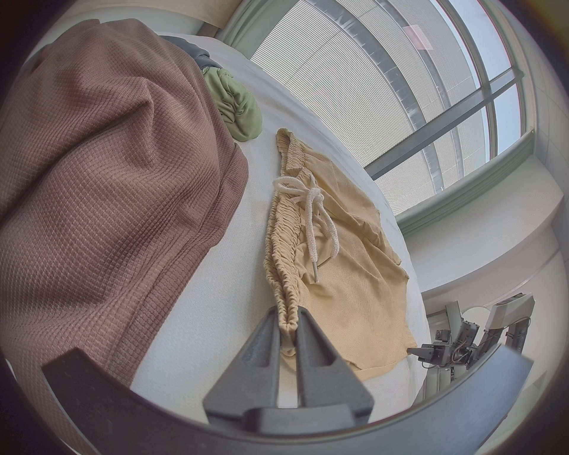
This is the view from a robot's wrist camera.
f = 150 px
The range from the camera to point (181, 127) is 7.8 centimeters.
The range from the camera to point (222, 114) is 15.9 centimeters.
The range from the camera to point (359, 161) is 129.1 centimeters.
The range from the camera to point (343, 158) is 60.9 centimeters.
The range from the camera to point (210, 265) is 9.8 centimeters.
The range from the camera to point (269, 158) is 20.6 centimeters.
